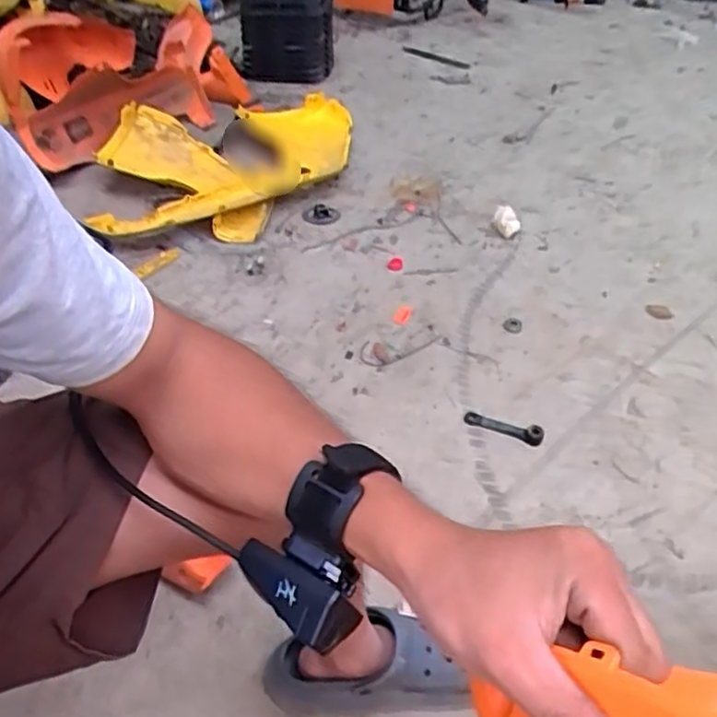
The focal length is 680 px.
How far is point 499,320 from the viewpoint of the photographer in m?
1.250

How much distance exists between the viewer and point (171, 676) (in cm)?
75.9

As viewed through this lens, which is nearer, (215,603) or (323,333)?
(215,603)

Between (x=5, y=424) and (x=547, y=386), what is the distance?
2.829 feet

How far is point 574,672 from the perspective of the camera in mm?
266

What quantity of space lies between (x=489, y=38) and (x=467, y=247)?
3.227 ft

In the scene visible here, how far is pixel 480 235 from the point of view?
143.0cm

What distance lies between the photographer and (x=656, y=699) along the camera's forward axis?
0.241 metres

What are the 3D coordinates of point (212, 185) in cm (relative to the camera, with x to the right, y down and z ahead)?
(-32.4, -38.3, 150.1)

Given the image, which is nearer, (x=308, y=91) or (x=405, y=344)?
(x=405, y=344)

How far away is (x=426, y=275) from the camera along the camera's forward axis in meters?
1.315

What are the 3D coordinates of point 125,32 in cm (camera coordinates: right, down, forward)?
(-61.2, -85.7, 178.2)

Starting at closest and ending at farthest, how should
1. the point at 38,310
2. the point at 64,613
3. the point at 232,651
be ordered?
the point at 38,310 < the point at 64,613 < the point at 232,651

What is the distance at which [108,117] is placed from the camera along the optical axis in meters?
1.623

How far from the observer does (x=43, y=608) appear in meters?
0.461

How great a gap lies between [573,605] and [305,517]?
0.136 meters

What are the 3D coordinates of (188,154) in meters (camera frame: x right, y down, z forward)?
(-0.396, -0.475, 1.576)

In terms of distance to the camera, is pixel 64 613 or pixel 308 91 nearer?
pixel 64 613

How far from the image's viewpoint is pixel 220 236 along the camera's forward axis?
138.7cm

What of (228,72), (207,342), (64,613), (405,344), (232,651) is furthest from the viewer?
(228,72)

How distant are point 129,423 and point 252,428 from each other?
12.0 cm

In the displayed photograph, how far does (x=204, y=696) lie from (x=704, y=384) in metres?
0.935

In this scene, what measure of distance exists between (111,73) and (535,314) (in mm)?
1156
